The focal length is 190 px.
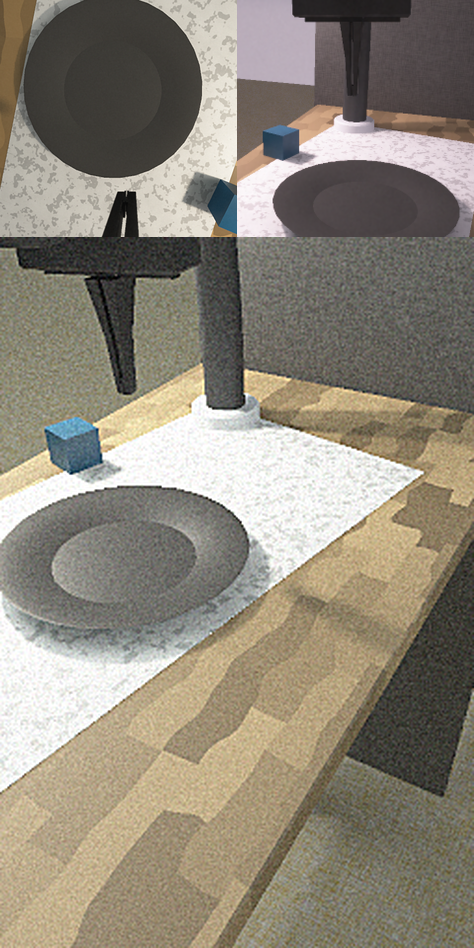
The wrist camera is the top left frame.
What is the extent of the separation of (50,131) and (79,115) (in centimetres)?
4.6

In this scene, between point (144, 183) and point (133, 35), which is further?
point (144, 183)

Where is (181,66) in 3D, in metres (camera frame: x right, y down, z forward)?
(0.081, -0.068, 0.241)

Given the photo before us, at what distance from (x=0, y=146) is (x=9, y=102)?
69 millimetres

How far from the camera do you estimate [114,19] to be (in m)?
0.250

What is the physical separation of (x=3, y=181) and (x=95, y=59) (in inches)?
9.23

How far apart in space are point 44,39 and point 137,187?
0.790 ft

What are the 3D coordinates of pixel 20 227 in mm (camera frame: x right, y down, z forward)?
(-153, 171, 316)

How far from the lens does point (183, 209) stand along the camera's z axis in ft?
0.898

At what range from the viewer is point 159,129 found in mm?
258

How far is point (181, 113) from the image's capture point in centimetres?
24.7

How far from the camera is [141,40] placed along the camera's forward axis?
0.822ft

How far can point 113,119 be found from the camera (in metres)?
0.271

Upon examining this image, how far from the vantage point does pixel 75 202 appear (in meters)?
0.298

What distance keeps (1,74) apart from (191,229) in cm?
35.8

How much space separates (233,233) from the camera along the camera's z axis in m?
0.267

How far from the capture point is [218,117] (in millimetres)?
253

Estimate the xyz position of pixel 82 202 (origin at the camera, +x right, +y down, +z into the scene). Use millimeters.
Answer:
(-53, 128, 296)

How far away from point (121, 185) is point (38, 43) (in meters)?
0.229
